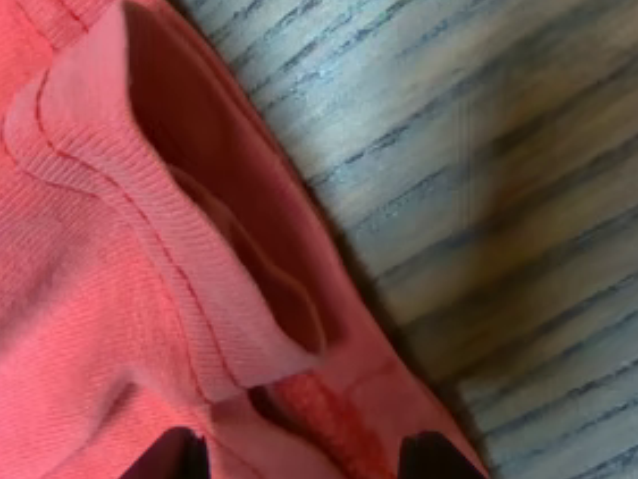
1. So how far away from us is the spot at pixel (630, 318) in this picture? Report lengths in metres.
0.11 metres
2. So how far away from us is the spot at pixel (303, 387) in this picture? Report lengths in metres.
0.11 metres
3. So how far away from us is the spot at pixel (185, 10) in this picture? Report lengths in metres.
0.11 metres
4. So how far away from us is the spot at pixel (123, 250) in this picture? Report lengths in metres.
0.10 metres
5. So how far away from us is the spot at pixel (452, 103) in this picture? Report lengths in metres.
0.10 metres
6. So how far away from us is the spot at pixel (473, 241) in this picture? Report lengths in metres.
0.11 metres
